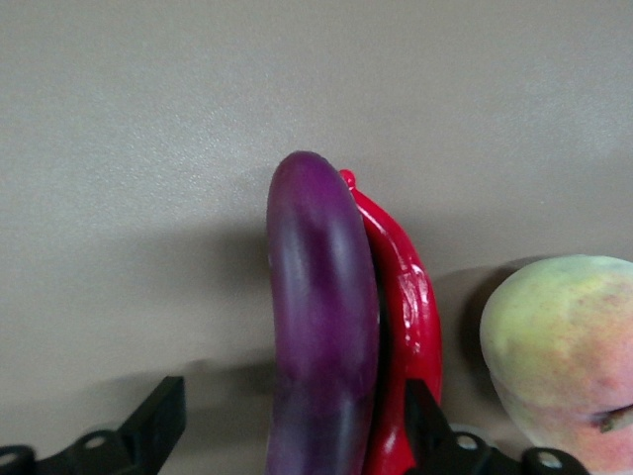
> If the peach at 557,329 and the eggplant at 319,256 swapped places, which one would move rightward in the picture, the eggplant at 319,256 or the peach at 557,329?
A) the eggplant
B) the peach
A) the eggplant
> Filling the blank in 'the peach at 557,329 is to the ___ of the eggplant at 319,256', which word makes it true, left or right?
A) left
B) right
B) right
